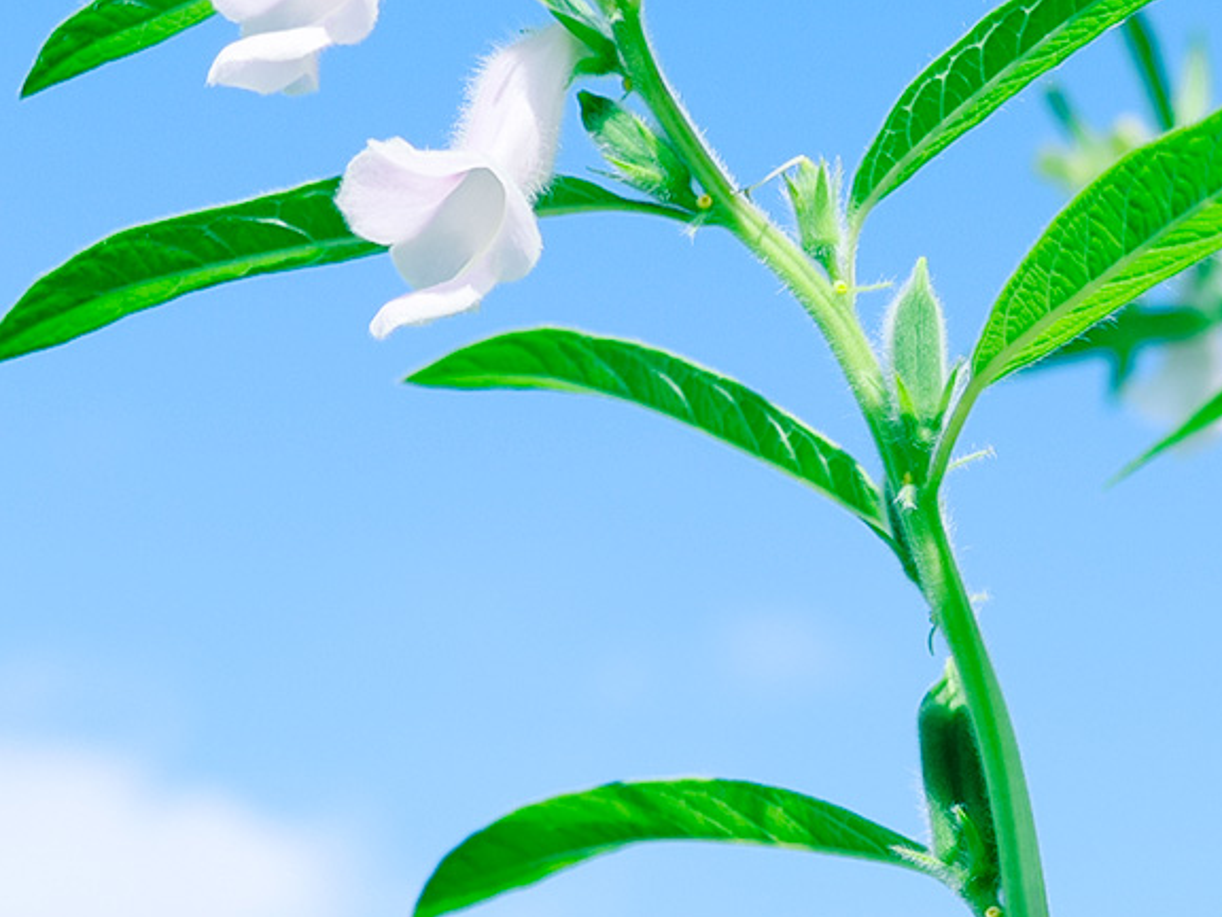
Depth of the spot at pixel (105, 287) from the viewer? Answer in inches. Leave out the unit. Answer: 12.0
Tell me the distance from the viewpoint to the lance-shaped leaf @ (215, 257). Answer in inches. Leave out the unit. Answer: 12.1
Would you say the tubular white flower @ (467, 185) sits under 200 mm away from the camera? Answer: No.
